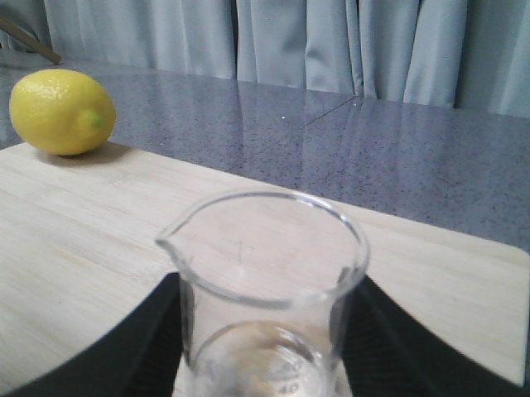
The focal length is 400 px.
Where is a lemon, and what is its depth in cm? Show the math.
Pixel: (61, 111)
Edges: (62, 69), (62, 155)
Apparent size = 155 - 69 = 86 px
Physical size ≈ 6.1 cm
Distance = focal length × physical size / apparent size = 400 × 6.1 / 86 = 28.4 cm
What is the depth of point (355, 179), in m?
0.310
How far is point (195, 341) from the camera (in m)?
0.100
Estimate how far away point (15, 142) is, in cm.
39.1
